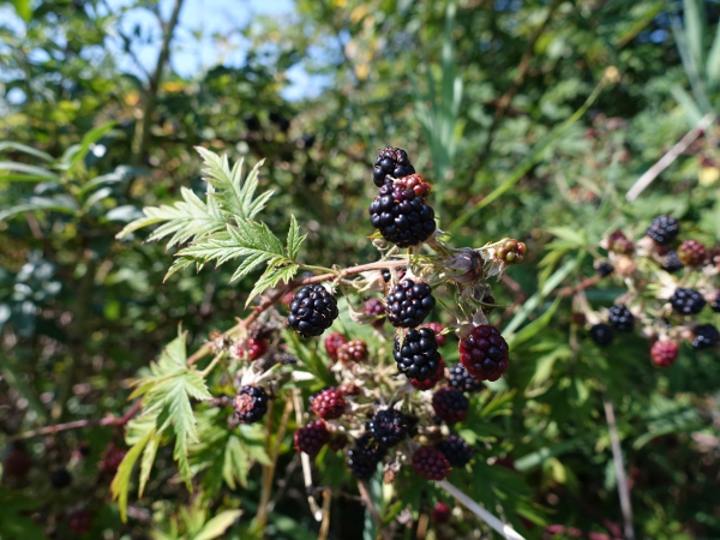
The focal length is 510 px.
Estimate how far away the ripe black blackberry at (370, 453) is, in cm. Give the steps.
Opposite edges: (375, 439), (353, 474)
Physical span ≈ 1.8 cm
Span in the image = √((375 - 353)² + (474 - 439)²) = 41 px
Depth = focal length × physical span / span in the image = 510 × 1.8 / 41 = 22.4 cm
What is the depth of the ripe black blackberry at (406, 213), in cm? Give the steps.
Opposite edges: (380, 188), (428, 238)
Physical span ≈ 2.2 cm
Span in the image = √((428 - 380)² + (238 - 188)²) = 69 px
Depth = focal length × physical span / span in the image = 510 × 2.2 / 69 = 16.3 cm
